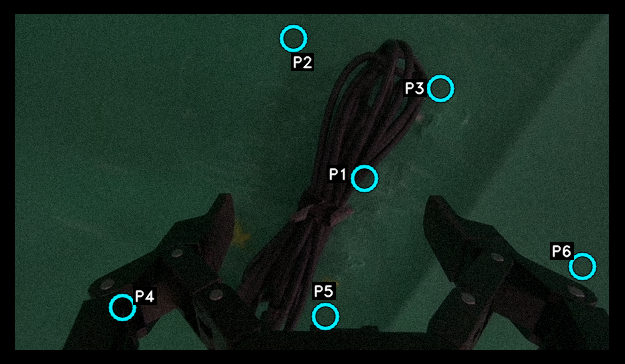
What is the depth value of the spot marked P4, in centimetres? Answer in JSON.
{"estimate_cm": 8.5}
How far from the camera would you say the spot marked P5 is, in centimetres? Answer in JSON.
{"estimate_cm": 19.4}
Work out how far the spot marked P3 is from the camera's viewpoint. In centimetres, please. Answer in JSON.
{"estimate_cm": 16.9}
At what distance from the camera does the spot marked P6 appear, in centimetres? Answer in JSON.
{"estimate_cm": 19.0}
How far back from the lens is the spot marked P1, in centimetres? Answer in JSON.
{"estimate_cm": 17.8}
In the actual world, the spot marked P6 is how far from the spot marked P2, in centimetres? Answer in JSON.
{"estimate_cm": 22.4}
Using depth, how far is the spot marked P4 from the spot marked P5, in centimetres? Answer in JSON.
{"estimate_cm": 13.5}
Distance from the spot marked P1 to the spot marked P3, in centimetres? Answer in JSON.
{"estimate_cm": 6.6}
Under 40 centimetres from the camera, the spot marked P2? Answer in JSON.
{"estimate": true}
